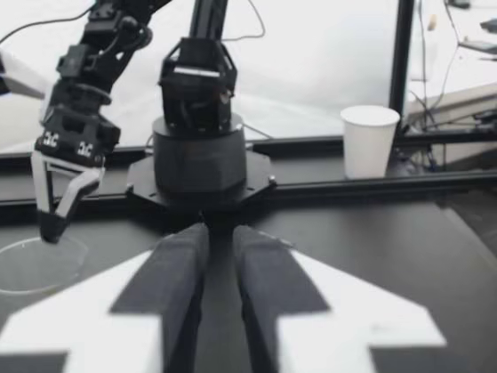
Question: How far does the cup lie from the point of view of this shot? Roughly is fine. Write numbers in words.
Answer: Twenty-nine inches.

Question: With the gripper opened to 1.1 inches, will the cup fit between the fingers? Write 1 for yes and 0 for no.
Answer: 0

